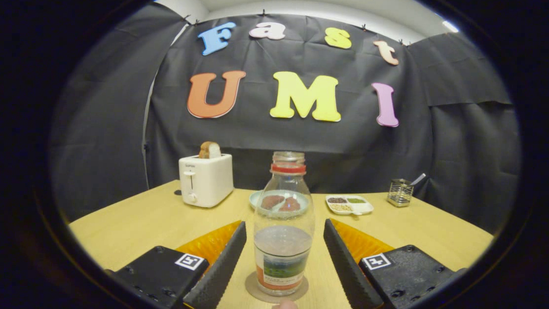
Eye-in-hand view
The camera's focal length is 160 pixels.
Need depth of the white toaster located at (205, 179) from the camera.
42.4 centimeters
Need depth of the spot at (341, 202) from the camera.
52.2 centimeters
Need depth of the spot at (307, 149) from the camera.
72.2 centimeters
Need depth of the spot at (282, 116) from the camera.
72.9 centimeters
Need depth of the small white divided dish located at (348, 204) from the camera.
49.7 centimeters
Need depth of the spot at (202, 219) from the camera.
38.7 centimeters
